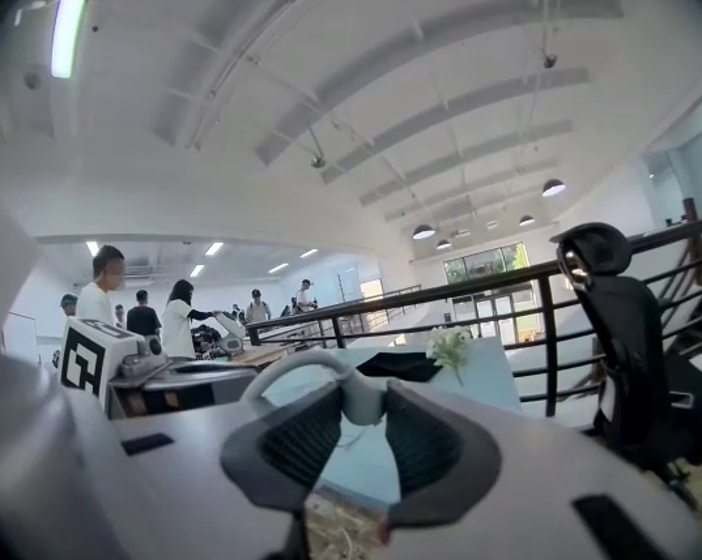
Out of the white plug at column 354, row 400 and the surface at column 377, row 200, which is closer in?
white plug at column 354, row 400
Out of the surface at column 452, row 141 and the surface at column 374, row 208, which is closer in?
surface at column 452, row 141
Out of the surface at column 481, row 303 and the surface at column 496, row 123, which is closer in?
surface at column 496, row 123
